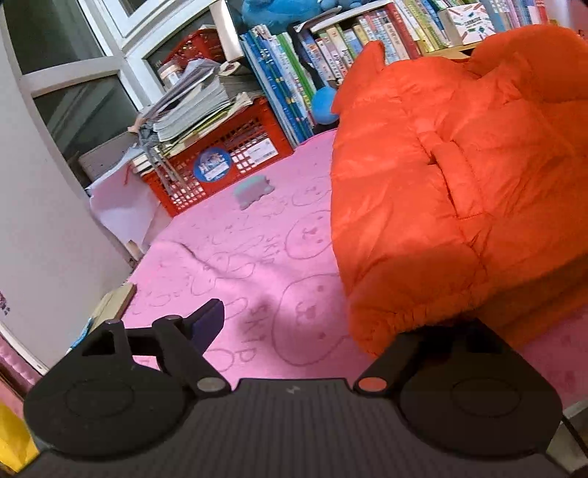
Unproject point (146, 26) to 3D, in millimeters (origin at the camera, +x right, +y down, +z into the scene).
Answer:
(-444, -639, 552)

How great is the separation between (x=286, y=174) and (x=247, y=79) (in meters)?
0.280

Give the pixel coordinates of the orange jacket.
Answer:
(459, 177)

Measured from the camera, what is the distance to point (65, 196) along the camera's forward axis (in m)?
0.392

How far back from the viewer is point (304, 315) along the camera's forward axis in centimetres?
18.0

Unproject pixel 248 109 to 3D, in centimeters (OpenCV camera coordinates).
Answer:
(-9.0, -26.0, 51.2)

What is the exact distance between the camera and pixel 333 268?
0.203 metres

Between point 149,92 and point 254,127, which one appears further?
point 149,92

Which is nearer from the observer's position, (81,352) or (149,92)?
(81,352)

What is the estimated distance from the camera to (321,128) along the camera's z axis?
546mm

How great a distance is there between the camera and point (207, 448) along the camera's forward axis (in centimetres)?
3.8

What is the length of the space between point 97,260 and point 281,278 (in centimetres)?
42.1

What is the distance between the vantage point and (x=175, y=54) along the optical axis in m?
0.470

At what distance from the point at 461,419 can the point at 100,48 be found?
41.75 inches

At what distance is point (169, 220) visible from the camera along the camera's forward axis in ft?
2.160

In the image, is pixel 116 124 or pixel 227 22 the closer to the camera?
pixel 227 22

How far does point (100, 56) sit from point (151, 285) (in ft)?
2.568

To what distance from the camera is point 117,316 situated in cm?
32.3
